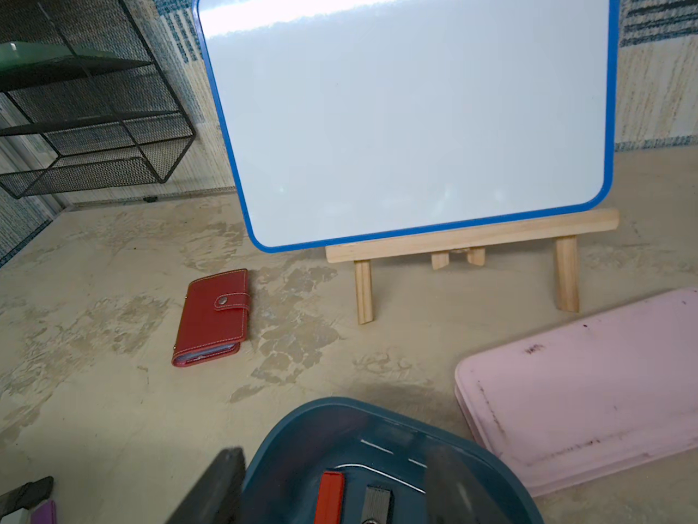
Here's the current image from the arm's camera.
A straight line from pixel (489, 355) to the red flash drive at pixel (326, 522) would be 16.1cm long.
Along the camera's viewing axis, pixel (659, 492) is 23.3cm out.
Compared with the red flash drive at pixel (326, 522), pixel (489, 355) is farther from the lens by 3.8cm.
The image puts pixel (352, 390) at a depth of 32.2cm.
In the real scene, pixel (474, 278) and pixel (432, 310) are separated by 5.7cm, point to point.
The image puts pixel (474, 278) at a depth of 38.1cm.
